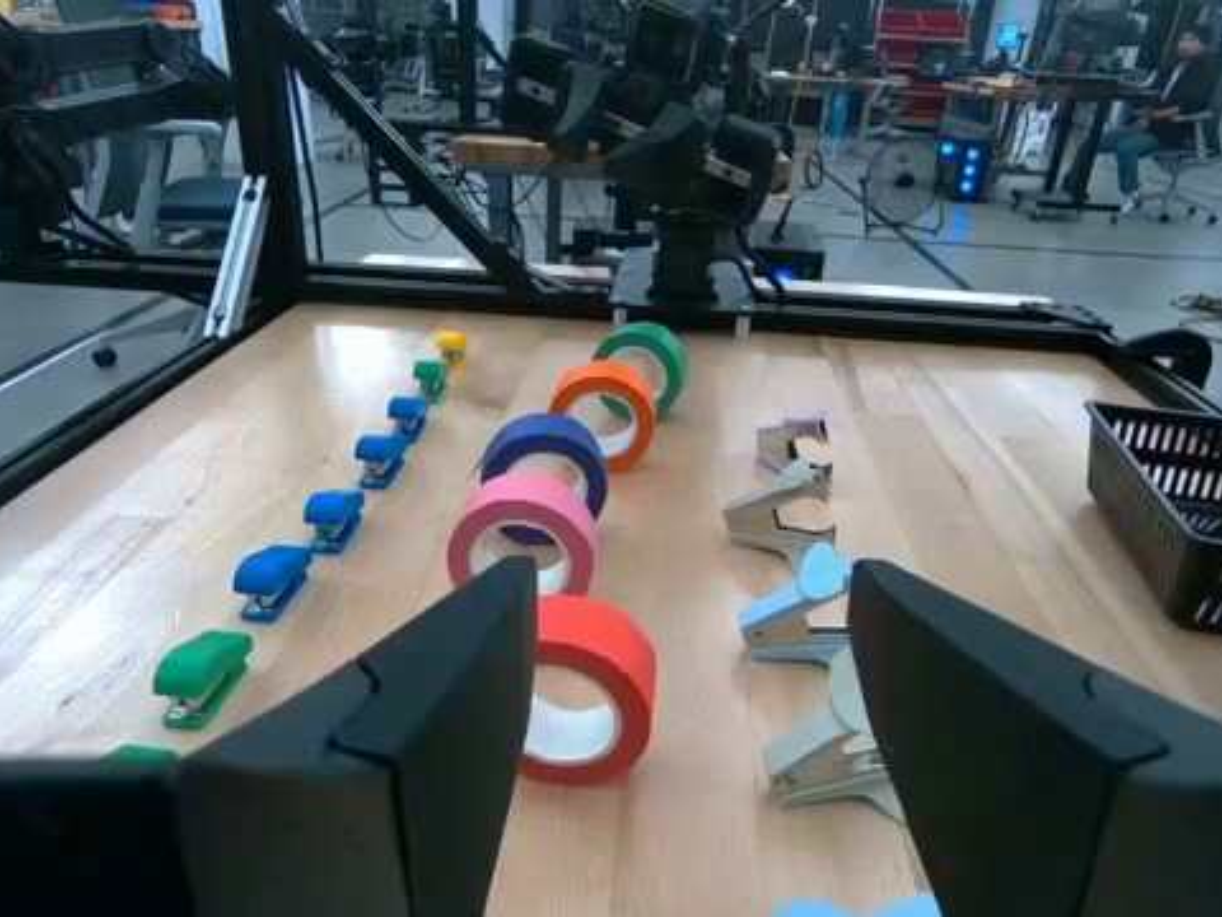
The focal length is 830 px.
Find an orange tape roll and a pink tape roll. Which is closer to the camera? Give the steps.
Orange tape roll: pixel (586, 742), depth ≈ 28.0 cm
Pink tape roll: pixel (523, 497), depth ≈ 32.6 cm
Compare the depths: 28.0 < 32.6
Closer: orange tape roll
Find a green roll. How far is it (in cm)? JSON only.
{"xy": [642, 340], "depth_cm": 52.7}
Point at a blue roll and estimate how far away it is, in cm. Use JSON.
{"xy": [540, 434], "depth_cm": 38.4}
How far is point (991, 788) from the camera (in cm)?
7.3
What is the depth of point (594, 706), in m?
0.311
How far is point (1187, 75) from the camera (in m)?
4.192
